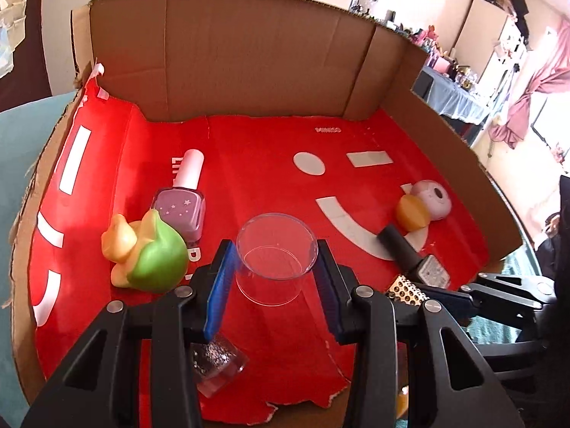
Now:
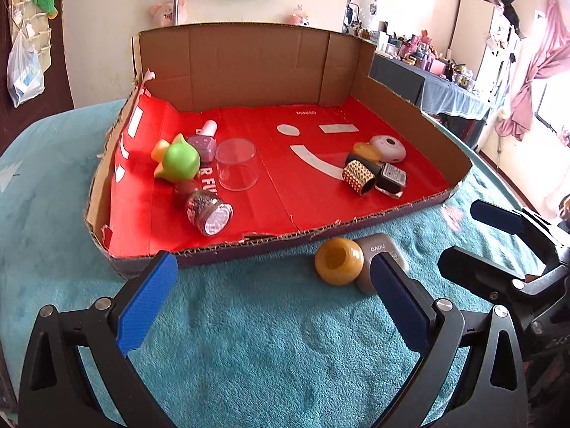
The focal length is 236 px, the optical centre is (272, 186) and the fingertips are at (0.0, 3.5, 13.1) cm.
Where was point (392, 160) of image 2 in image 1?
[437, 218]
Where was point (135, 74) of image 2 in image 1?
[76, 71]
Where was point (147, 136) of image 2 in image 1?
[96, 180]
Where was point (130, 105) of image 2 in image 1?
[62, 130]
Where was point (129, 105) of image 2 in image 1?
[61, 130]
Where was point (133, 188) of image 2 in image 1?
[80, 311]
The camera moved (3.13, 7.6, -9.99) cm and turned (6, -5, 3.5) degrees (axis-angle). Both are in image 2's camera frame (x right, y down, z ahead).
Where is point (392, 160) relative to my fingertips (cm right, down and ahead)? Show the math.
In image 1: (437, 218)
Lens distortion: too large to triangulate
Depth ≈ 27.9 cm
Right of the camera ≈ 15.7 cm
Down from the camera ≈ -3.4 cm
From the fingertips = (right, down, depth) - fingertips = (15.7, -3.4, 27.9) - (0.0, 3.5, 13.1) = (15.7, -6.9, 14.8) cm
Is that point where the fingertips would close? no
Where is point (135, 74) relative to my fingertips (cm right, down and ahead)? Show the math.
In image 1: (76, 71)
Lens distortion: too large to triangulate
Depth ≈ 23.6 cm
Right of the camera ≈ -17.2 cm
Down from the camera ≈ -14.1 cm
From the fingertips = (right, down, depth) - fingertips = (-17.2, -14.1, 23.6) - (0.0, 3.5, 13.1) = (-17.2, -17.6, 10.5) cm
Is that point where the fingertips would close? no
